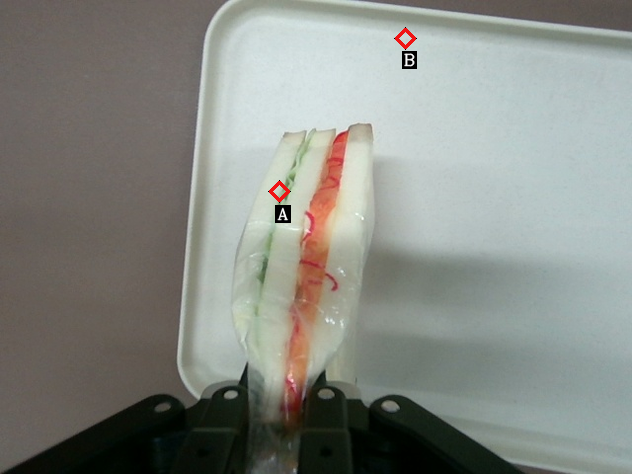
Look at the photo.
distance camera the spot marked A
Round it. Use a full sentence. By my estimate, the spot marked A is 17 centimetres from the camera.
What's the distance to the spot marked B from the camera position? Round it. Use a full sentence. In this image, the depth of the spot marked B is roughly 22 centimetres.
